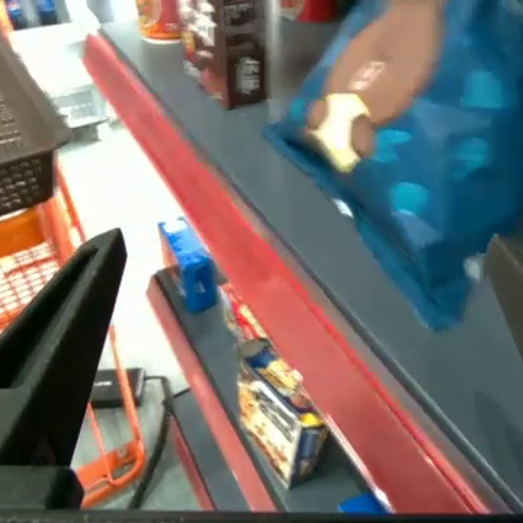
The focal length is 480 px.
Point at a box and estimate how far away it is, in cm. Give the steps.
Position in the image: (279, 416)
Edges: (241, 345), (309, 473)
Apparent size = √((309 - 241)² + (473 - 345)²) = 145 px
True size ≈ 17.1 cm
Distance = focal length · true size / apparent size = 480 · 17.1 / 145 = 56.6 cm
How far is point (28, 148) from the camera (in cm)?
46.3
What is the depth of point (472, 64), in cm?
23.2
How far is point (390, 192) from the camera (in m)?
0.26
